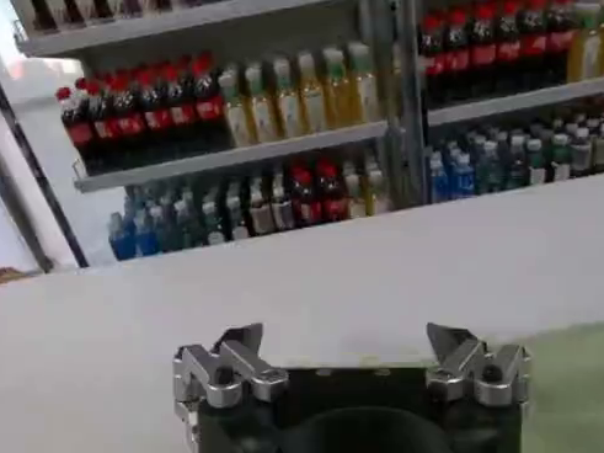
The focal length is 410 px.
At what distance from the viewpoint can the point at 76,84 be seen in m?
1.169

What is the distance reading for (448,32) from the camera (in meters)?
1.061

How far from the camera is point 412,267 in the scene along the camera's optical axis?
368 millimetres

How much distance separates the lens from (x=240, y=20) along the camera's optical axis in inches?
49.38

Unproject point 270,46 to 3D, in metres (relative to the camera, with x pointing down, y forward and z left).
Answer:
(-0.572, 1.299, 0.099)

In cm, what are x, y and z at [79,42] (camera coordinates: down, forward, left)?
(-45.4, 102.9, 54.8)

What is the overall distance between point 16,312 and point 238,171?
100.2 cm

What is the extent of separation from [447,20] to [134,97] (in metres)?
0.855

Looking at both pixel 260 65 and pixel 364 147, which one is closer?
pixel 260 65

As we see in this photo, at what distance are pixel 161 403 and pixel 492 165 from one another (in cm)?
114.7

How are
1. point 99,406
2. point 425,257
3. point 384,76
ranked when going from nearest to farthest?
point 99,406 → point 425,257 → point 384,76

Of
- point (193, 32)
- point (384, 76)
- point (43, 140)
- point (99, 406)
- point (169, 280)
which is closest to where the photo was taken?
point (99, 406)

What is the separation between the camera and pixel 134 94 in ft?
3.569

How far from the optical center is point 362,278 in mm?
367

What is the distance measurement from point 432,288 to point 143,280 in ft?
0.980

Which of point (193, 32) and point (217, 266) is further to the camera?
point (193, 32)

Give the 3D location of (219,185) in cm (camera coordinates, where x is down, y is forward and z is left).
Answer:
(-13.4, 133.8, 26.5)

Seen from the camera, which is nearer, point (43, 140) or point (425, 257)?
point (425, 257)

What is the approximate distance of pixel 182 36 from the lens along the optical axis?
127.5cm

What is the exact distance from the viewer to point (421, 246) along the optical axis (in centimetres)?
39.7

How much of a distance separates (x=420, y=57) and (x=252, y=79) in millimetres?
431

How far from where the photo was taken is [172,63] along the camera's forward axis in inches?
46.56

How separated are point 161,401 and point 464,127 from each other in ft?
4.250
